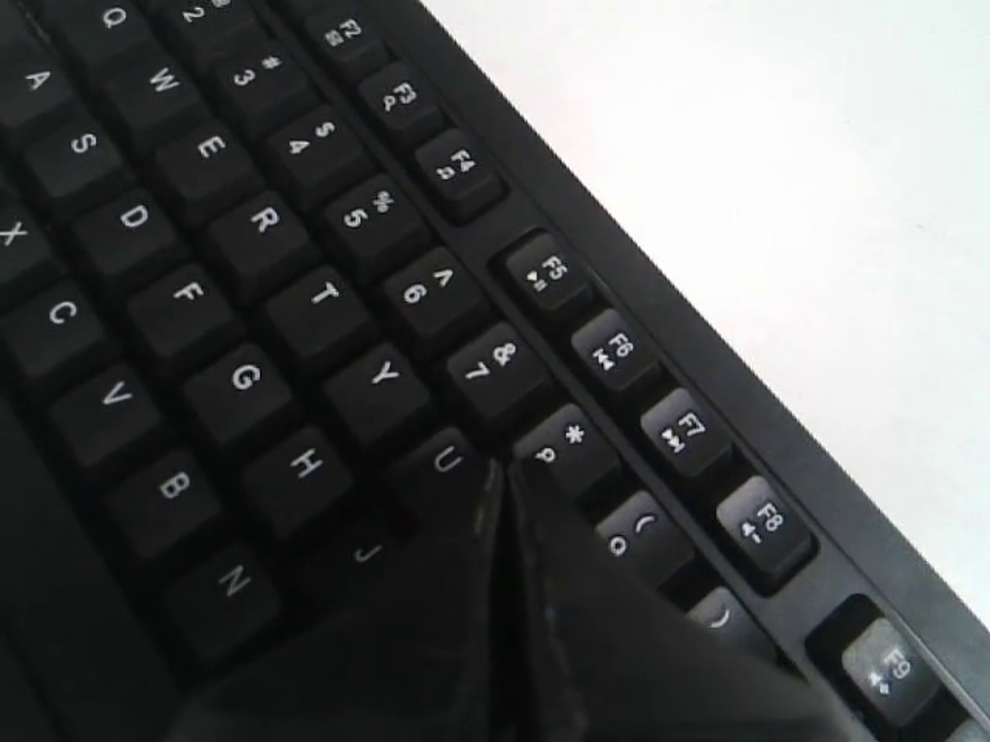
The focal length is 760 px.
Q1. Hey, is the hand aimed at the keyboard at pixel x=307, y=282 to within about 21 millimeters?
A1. No.

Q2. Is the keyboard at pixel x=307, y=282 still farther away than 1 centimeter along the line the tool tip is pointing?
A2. Yes.

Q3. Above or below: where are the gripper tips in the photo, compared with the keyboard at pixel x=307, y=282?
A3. Below.

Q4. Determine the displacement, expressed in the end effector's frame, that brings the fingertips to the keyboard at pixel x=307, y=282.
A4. Left: 35 millimeters, up: 35 millimeters, forward: 33 millimeters.

